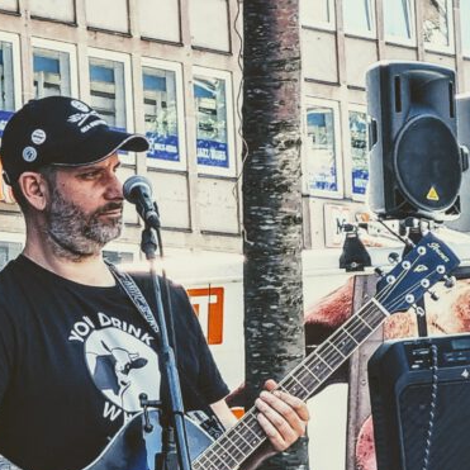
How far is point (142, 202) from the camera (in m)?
4.055
